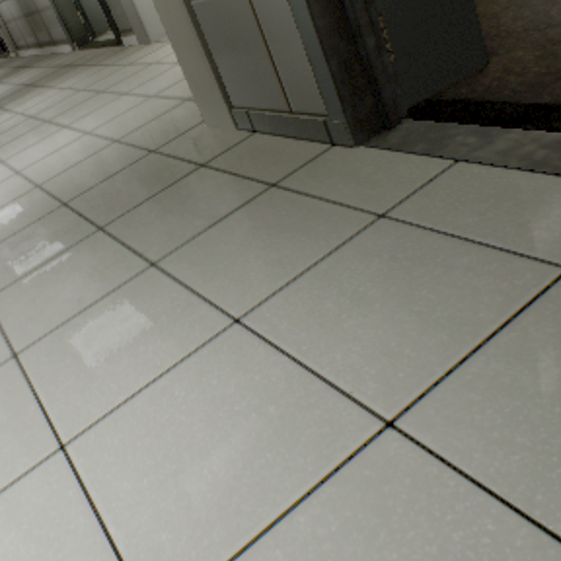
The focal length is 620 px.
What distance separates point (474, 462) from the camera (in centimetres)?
110

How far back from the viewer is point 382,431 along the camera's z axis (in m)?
1.20

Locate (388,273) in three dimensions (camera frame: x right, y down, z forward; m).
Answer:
(0.24, -0.03, 1.55)

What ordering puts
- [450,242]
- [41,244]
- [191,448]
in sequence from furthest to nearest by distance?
[41,244] > [450,242] > [191,448]

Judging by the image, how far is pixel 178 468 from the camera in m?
1.26

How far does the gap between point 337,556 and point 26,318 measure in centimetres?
130

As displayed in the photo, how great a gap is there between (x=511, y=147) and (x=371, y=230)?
1.56 feet

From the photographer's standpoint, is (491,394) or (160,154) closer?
(491,394)

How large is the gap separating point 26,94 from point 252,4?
4.76 m

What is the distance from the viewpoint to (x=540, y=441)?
1.10 m

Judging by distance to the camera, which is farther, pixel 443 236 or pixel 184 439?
pixel 443 236

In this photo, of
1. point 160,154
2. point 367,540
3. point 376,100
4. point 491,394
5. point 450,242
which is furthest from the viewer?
point 160,154

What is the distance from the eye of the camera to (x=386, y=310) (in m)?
1.45

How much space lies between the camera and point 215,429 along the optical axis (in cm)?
132

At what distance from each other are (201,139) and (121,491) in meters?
1.88

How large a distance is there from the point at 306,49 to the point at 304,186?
1.48ft

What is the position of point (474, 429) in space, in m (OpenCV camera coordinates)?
(0.29, 0.23, 1.15)

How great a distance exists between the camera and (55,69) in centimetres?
682

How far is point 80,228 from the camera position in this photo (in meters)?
2.41

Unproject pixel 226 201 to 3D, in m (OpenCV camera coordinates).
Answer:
(-0.19, -0.28, 2.16)

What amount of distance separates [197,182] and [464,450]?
5.07ft

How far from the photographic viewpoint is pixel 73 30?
737 cm

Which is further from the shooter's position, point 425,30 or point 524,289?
point 425,30
